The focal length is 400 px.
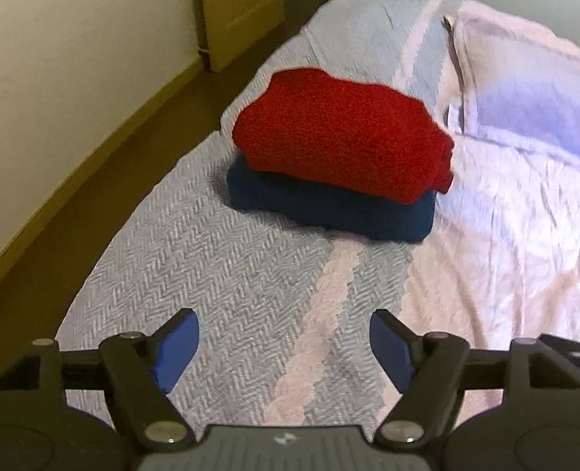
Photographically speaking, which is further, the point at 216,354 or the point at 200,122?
the point at 200,122

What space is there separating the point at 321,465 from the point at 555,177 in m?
0.74

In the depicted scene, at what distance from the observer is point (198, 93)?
1703 millimetres

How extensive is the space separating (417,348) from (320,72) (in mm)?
572

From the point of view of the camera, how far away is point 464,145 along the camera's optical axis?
0.64 m

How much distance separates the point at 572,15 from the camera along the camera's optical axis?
1508 millimetres

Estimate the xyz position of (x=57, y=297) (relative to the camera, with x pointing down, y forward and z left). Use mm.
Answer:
(193, 1087, 703)

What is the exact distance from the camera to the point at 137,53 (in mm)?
1380

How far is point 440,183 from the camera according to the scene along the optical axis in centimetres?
49.7

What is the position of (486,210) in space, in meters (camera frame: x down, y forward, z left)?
(-0.036, 0.564, -0.296)

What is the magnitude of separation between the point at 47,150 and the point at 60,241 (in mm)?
305

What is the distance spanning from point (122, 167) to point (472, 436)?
1.53 meters

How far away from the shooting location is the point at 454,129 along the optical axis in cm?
66.2

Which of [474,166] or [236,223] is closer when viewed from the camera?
[236,223]

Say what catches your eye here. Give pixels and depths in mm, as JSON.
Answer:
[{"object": "herringbone grey bedspread", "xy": [206, 263], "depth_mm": 490}, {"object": "red knitted sweater", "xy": [341, 134], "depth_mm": 490}, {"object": "dark blue folded garment", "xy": [330, 209], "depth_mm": 525}]

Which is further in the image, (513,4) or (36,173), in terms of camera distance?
(513,4)

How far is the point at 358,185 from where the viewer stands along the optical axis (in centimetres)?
49.5

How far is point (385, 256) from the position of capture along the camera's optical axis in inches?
20.39
